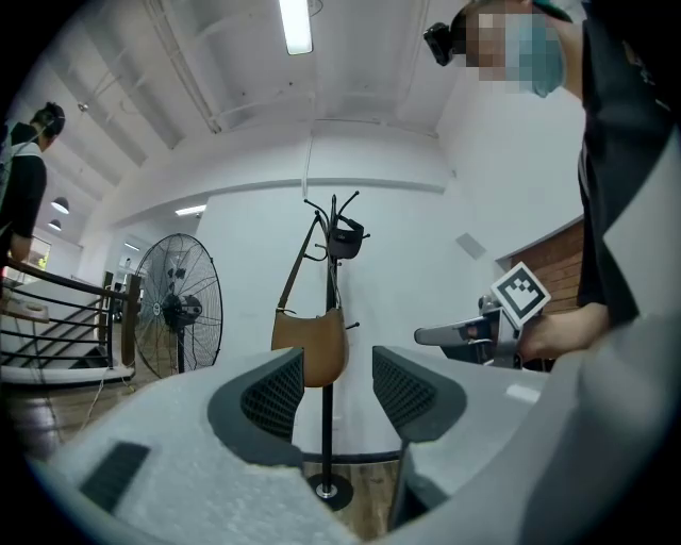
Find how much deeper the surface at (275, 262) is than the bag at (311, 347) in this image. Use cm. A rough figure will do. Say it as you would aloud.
sixty-two centimetres

